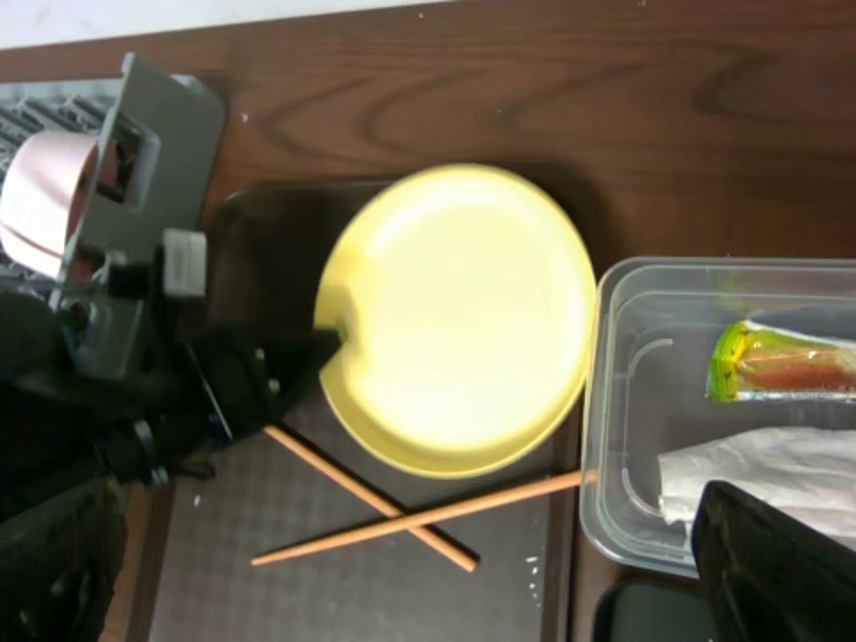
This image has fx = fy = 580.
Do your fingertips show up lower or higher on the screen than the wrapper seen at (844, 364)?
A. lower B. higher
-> A
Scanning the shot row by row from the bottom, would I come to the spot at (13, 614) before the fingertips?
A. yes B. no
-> A
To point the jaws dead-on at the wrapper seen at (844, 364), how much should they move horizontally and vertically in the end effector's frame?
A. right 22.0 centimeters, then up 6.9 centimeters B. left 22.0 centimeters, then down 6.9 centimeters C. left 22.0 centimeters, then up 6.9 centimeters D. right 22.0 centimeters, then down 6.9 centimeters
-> D
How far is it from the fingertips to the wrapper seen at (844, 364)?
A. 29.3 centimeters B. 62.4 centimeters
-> A
